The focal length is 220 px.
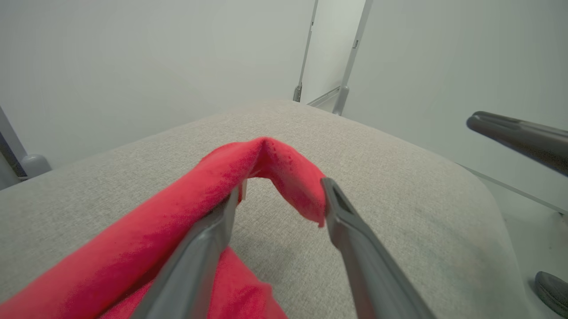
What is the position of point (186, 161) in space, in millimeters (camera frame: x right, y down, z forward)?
(-119, -9, 264)

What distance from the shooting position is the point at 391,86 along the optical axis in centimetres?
97.1

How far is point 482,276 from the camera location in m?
0.20

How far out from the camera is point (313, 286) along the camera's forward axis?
0.16 metres

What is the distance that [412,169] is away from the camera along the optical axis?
0.34 meters

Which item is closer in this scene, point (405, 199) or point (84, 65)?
point (405, 199)

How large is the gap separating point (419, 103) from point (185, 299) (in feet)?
3.68

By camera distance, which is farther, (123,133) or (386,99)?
(386,99)

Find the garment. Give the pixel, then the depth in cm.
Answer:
(213, 182), 9.0 cm

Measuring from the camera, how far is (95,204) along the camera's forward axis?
0.19 meters

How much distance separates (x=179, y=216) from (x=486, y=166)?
1202mm

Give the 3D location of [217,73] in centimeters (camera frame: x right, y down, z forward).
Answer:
(-21.7, -31.6, 70.6)

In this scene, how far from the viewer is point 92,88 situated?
457 millimetres

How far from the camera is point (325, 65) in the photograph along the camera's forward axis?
121.8 centimetres

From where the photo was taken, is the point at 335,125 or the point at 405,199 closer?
the point at 405,199

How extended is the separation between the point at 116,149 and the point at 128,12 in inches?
14.25

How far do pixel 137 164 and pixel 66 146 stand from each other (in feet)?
1.26

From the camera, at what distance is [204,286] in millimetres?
64
